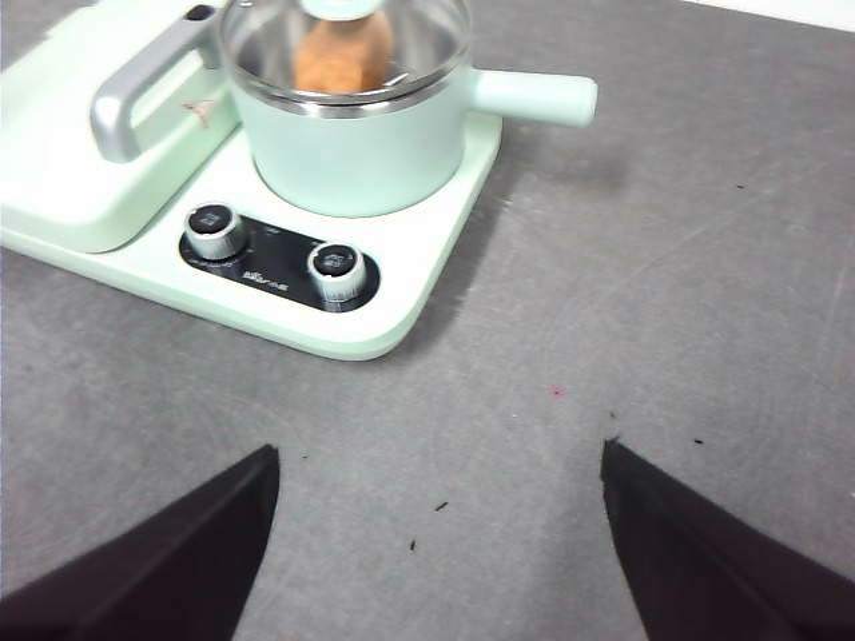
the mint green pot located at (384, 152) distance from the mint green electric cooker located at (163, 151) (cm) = 14.9
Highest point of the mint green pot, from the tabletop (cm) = 14.0
